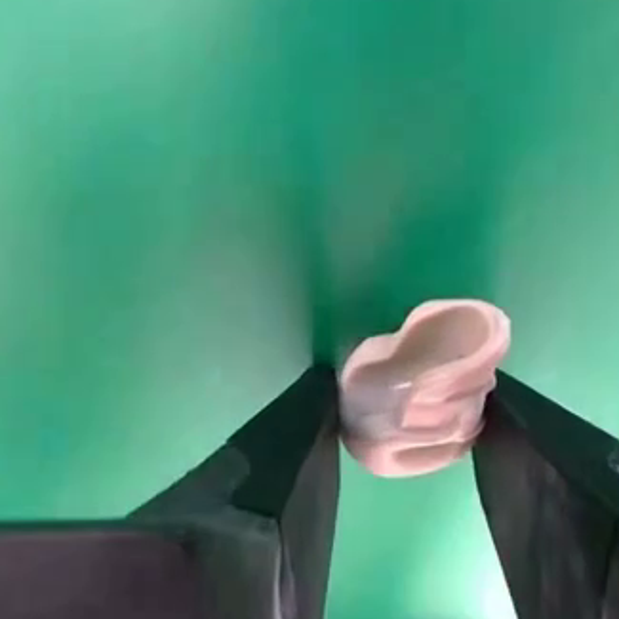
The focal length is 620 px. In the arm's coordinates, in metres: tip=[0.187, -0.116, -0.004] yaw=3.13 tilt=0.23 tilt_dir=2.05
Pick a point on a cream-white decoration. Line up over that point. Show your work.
Cream-white decoration: at (423, 387)
Spot straight below the gripper: (405, 396)
Offset right in the image ≈ 0.000 m
Offset up in the image ≈ 0.014 m
Image right, in the arm's axes = (cos(yaw), sin(yaw)) = (cos(3.13), sin(3.13)) = (-1.000, 0.012)
Image up, in the arm's axes = (-sin(yaw), cos(yaw)) = (-0.012, -1.000)
Move = offset right · image right + offset up · image up = 0.000 · (-1.000, 0.012) + 0.014 · (-0.012, -1.000) = (0.000, -0.014) m
Goal = tip + move = (0.187, -0.116) + (0.000, -0.014) = (0.187, -0.130) m
Length of the move = √(0.000² + (-0.014)²) = 0.014 m
Lined up before moving (within 0.02 m)? 0.014 < 0.02, so yes
